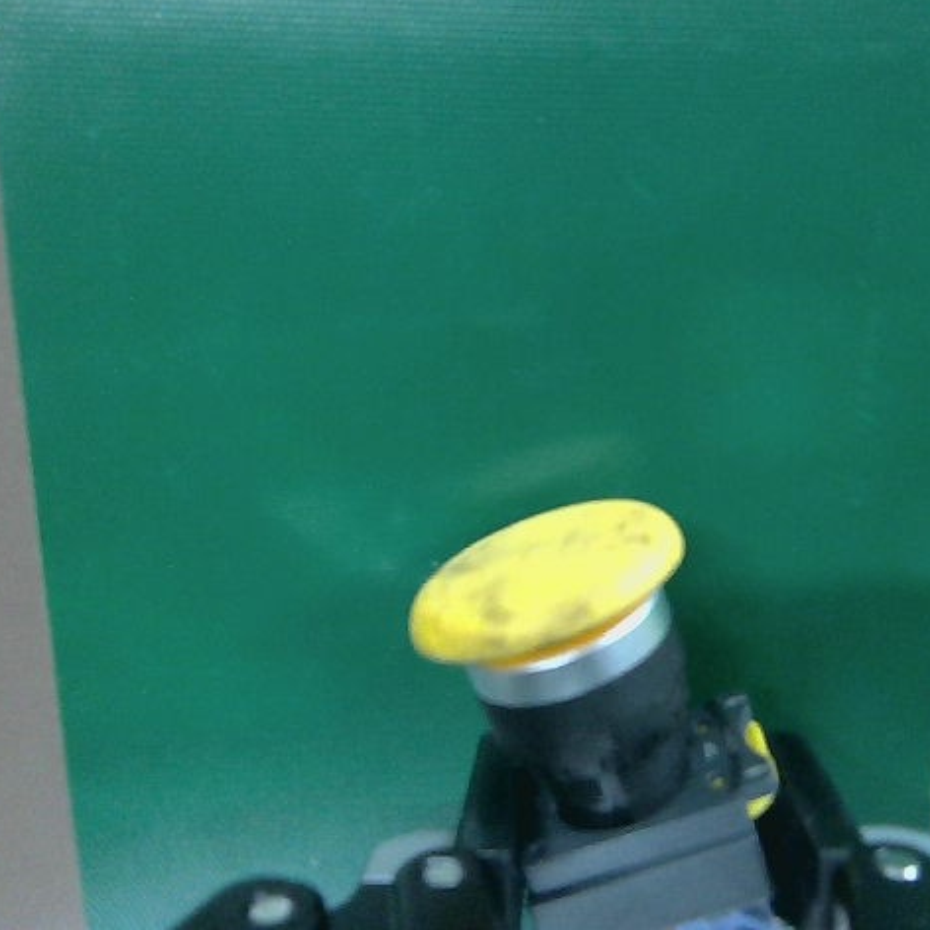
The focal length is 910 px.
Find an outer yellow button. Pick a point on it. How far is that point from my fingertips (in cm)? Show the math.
Where the fingertips would meet: at (644, 793), depth ≈ 16.0 cm
Outer yellow button: at (556, 576), depth ≈ 12.3 cm
Ahead = object depth - fingertip depth = 12.3 - 16.0 = -3.7 cm
Right of the fingertips ≈ -1.4 cm
Down from the fingertips ≈ -4.3 cm
Total distance = sqrt(ahead^2 + right^2 + down^2) = sqrt((-3.7)^2 + (-1.4)^2 + (-4.3)^2) = 5.8 cm
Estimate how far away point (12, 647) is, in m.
0.220
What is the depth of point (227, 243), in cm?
13.1
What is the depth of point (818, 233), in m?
0.136
